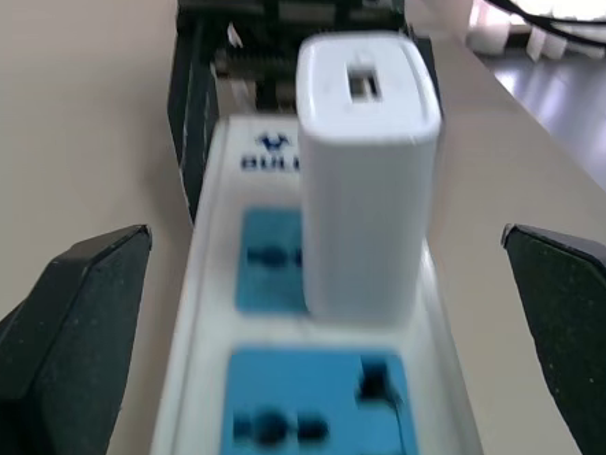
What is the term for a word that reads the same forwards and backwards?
Such a word is called a palindrome.
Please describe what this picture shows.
A white charger with a USB port rests on a white board with blue panels on a light-coloured surface, with dark gripper fingers visible at the left and right edges.
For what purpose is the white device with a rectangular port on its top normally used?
Charging electronic devices
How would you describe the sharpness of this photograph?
The photograph is noticeably blurry, with soft edges and indistinct small details.
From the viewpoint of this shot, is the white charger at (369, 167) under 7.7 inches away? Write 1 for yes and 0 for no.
1
